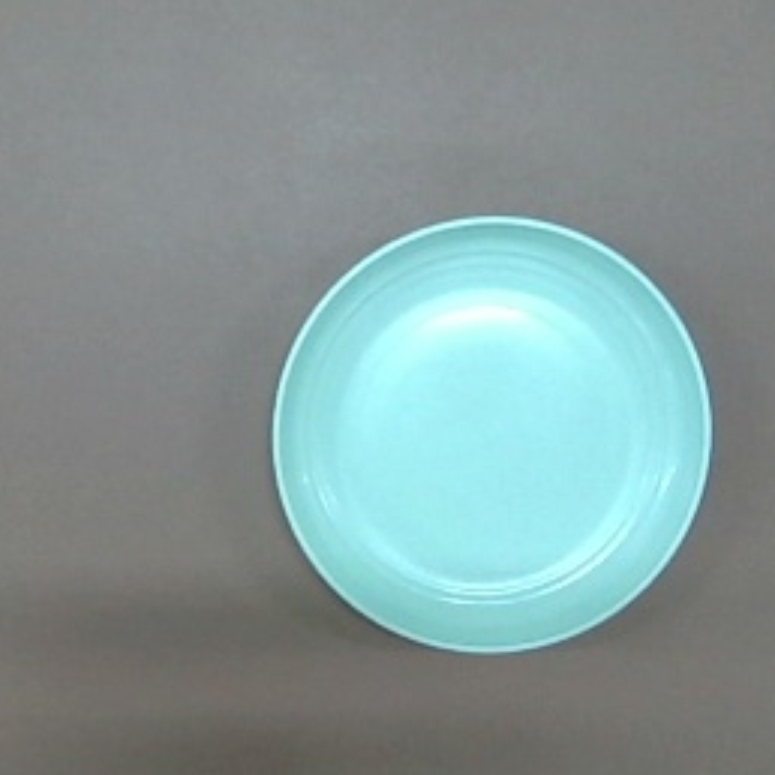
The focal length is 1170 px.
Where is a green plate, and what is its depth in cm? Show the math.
Location: (494, 410)
Opposite edges: (274, 434), (710, 434)
Size in pixels = 710 - 274 = 436 px
Physical size ≈ 19.6 cm
Depth = focal length × physical size / size in pixels = 1170 × 19.6 / 436 = 52.6 cm
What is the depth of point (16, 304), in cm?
54.3
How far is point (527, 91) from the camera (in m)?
0.527
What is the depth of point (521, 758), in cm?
56.6
